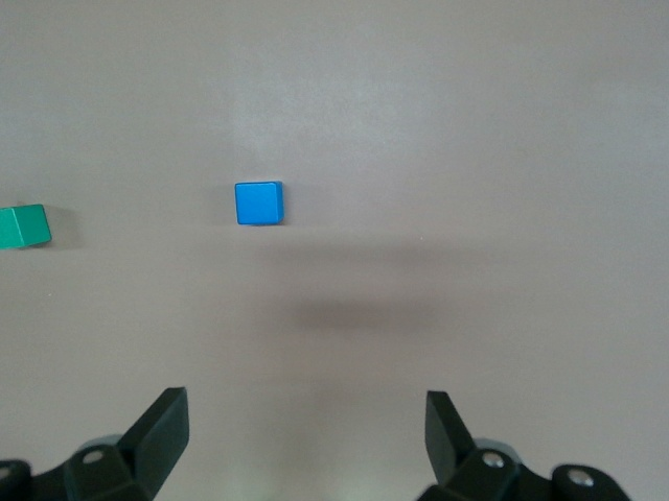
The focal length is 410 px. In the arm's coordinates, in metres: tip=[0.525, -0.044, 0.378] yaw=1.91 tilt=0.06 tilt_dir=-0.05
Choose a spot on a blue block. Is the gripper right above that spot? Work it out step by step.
Blue block: at (258, 198)
Going straight down, the gripper lands at: (332, 248)
Error right in the image ~ -0.086 m
Error up in the image ~ 0.069 m
Image right, in the arm's axes = (cos(yaw), sin(yaw)) = (cos(1.91), sin(1.91)) = (-0.333, 0.943)
Image up, in the arm's axes = (-sin(yaw), cos(yaw)) = (-0.943, -0.333)
Move = error right * image right + error up * image up = -0.086 * (-0.333, 0.943) + 0.069 * (-0.943, -0.333) = (-0.036, -0.104) m
Target = tip + move = (0.525, -0.044) + (-0.036, -0.104) = (0.489, -0.148) m
Distance to move = sqrt((-0.036)**2 + (-0.104)**2) = 0.110 m
Lined up (within 0.02 m)? 0.110 >= 0.02, so no
